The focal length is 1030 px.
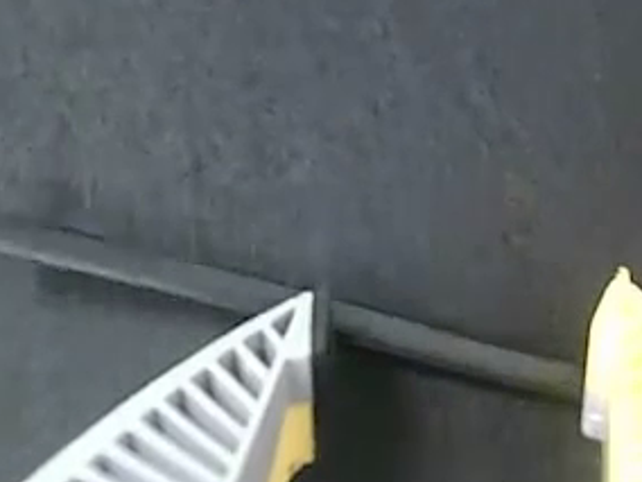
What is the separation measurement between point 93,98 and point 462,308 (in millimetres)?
61

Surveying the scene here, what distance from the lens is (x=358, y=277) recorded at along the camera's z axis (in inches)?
5.74

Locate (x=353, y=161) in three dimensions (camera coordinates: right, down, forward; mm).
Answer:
(5, -11, 148)

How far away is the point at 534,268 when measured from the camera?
0.145m

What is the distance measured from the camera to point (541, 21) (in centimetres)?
15.0

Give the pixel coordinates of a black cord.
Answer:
(439, 347)

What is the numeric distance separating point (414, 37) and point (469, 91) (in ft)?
0.038

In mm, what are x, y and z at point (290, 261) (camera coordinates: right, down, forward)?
(-4, 3, 146)

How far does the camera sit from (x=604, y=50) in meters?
0.149

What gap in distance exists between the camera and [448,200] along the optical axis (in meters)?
0.147

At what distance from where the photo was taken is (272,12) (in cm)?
15.1

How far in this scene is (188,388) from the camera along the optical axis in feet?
0.348

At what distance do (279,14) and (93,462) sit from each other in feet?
0.253

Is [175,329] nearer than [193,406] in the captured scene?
No

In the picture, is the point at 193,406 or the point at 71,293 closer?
the point at 193,406

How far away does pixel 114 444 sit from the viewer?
0.326 ft
